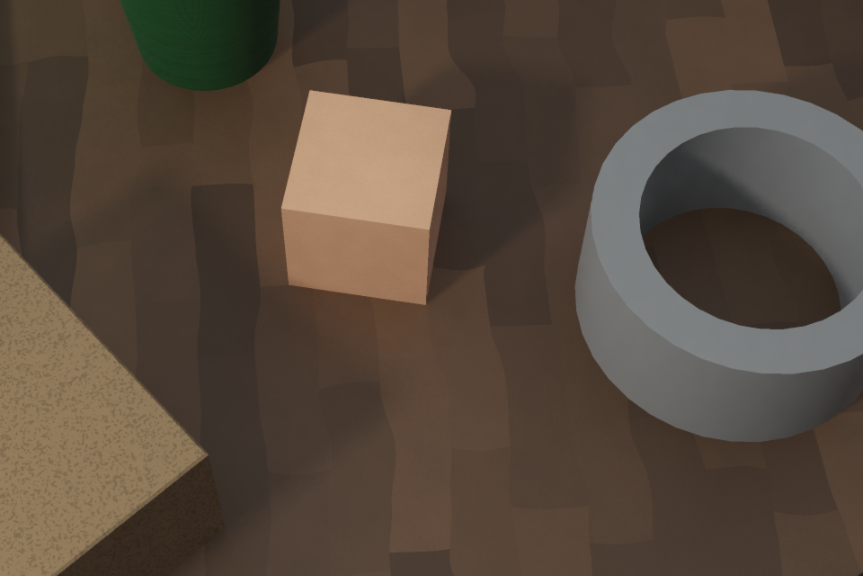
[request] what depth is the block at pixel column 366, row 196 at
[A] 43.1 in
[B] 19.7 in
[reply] [B]
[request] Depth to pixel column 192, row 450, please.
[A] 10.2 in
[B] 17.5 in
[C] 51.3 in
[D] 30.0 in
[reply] [B]
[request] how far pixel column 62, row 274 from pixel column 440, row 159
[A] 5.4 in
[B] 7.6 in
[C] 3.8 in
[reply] [A]
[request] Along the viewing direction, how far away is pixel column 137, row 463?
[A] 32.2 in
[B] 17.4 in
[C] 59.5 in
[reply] [B]
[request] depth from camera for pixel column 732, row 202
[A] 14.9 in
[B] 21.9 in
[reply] [B]
